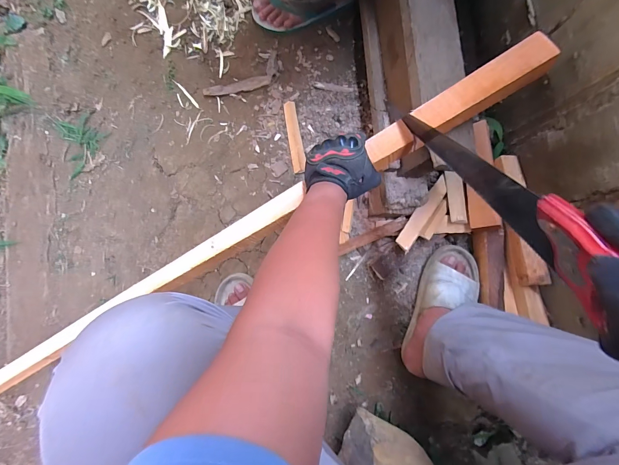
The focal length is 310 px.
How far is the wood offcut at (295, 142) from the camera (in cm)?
76.4
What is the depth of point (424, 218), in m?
0.67
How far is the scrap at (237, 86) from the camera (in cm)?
77.4
